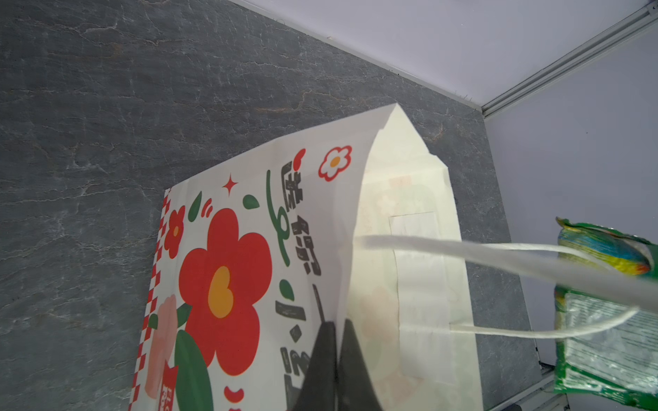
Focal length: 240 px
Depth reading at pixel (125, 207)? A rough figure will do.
28 cm
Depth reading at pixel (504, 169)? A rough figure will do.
73 cm
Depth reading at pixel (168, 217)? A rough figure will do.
27 cm
